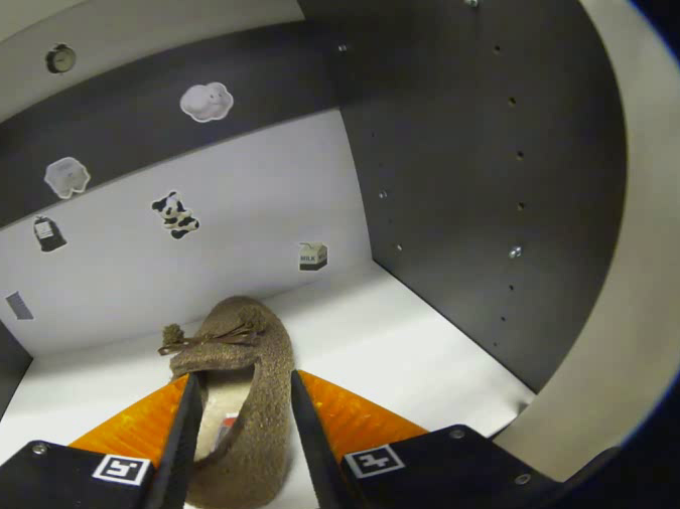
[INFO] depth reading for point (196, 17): 19.6 cm
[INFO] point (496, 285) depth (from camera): 21.9 cm
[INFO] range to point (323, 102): 29.6 cm
